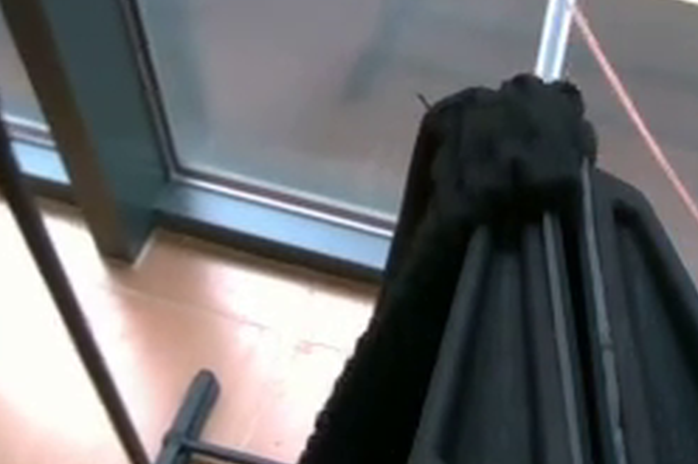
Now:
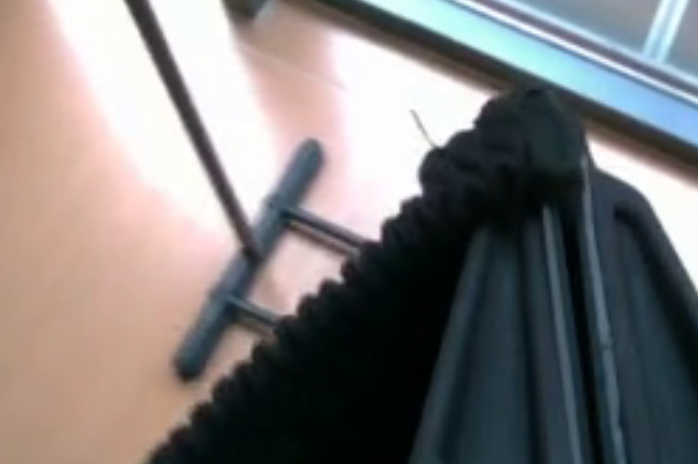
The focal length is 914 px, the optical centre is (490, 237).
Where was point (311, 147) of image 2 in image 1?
[204, 378]
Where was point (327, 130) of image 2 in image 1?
[219, 359]
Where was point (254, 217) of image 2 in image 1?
[154, 455]
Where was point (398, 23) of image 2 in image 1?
[279, 249]
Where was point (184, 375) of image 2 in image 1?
out of view
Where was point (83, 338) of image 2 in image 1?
out of view
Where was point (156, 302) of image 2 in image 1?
out of view
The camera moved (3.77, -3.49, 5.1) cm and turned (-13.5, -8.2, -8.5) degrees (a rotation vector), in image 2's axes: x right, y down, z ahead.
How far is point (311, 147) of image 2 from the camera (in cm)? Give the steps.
Match in image 1: (204, 378)
Lens distortion: small
With the camera's turn undone = (204, 378) rotated by (13.5, 8.2, 8.5) degrees = (342, 128)
Shift in x = 342 - 311 = 31 px
Pixels from centre = 342 - 490 = -148 px
Depth = (focal length * move right - pixels from centre * move ahead) / shift = (914 * 3.77 - (-148) * 5.1) / 31 = (3445.78 - (-754.8)) / 31 = 4200.58 / 31 = 135.5 cm
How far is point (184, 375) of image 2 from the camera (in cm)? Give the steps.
Match in image 1: out of view, so can't triangulate
Depth by eye ≈ 125.2 cm
